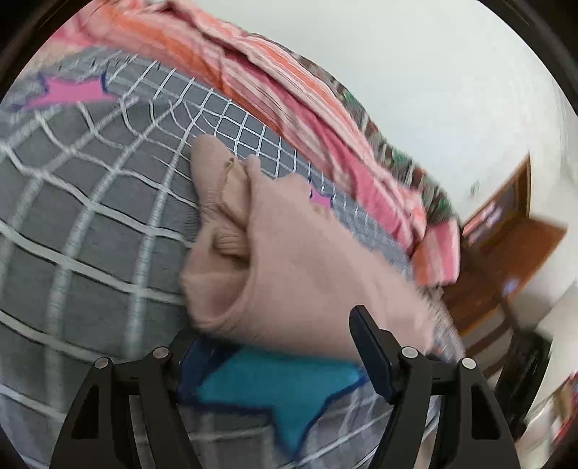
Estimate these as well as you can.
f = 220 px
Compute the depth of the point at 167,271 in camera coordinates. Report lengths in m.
Roughly 0.108 m
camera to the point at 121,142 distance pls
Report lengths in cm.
Roughly 12.8 cm
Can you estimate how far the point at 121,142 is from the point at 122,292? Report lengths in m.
Roughly 0.129 m
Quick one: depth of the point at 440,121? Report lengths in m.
Roughly 0.683 m
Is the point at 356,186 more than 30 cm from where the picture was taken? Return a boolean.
True
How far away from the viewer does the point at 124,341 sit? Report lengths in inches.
Roughly 3.0 in
